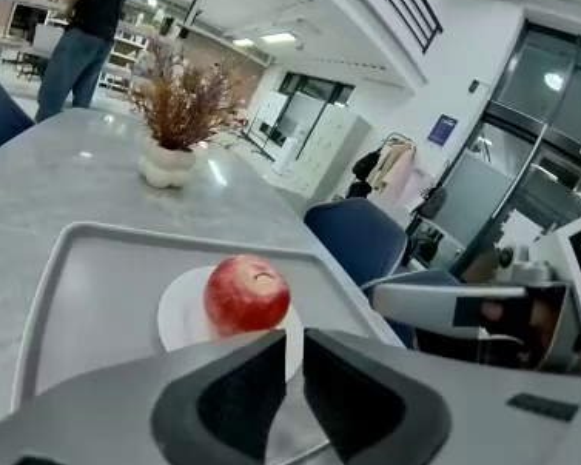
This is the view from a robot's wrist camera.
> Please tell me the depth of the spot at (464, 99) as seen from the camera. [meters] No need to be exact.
2.5 m
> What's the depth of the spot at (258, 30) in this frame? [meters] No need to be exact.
3.7 m
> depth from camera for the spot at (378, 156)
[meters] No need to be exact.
3.1 m
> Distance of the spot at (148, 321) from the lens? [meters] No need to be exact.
0.2 m
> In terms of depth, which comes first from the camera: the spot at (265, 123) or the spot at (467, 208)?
The spot at (467, 208)
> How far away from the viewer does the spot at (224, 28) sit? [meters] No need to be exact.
4.3 m
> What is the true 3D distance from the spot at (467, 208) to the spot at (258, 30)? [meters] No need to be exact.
5.0 m
